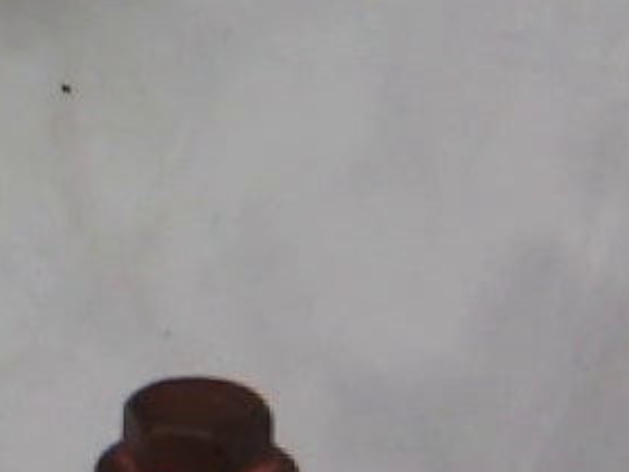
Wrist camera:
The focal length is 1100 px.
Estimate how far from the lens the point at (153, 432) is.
Somewhere near 10.4 centimetres.
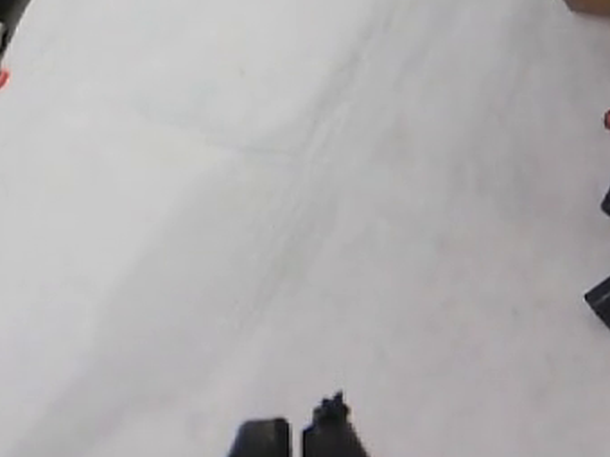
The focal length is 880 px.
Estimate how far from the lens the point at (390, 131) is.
Somewhere near 46.3 centimetres.
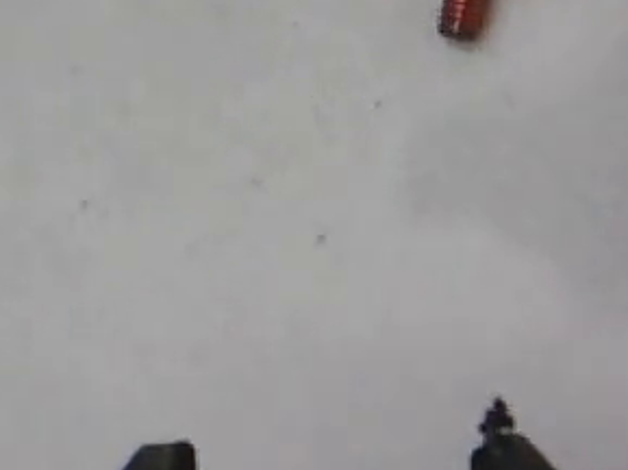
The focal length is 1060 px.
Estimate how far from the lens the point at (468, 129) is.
Somewhere near 21.6 centimetres.
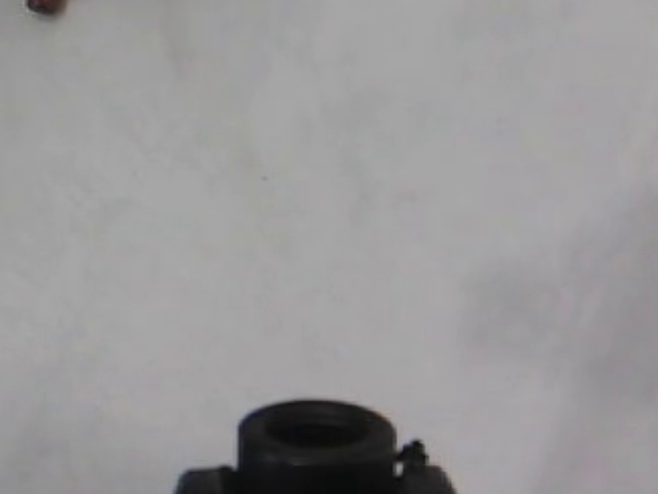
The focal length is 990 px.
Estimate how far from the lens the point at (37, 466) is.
Somewhere near 30.0 centimetres.
